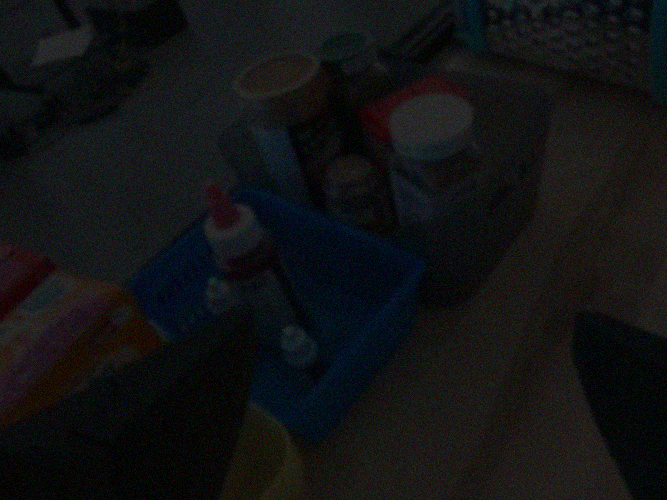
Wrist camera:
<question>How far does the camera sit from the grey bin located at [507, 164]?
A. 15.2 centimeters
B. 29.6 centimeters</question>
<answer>B</answer>
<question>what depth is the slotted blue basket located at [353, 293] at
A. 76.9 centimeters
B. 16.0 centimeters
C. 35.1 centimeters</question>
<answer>C</answer>
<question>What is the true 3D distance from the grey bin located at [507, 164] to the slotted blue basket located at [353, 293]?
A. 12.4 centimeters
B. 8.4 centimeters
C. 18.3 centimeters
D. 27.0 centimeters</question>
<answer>A</answer>
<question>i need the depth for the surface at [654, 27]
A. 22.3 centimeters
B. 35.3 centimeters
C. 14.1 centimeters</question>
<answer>B</answer>
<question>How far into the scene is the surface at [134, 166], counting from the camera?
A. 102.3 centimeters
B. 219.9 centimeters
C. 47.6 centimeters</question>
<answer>B</answer>
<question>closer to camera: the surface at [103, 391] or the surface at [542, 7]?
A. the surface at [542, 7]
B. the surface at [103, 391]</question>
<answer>B</answer>
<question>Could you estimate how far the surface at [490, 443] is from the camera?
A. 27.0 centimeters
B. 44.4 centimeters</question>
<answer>A</answer>
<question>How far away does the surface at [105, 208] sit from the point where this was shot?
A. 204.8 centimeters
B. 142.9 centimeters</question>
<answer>A</answer>
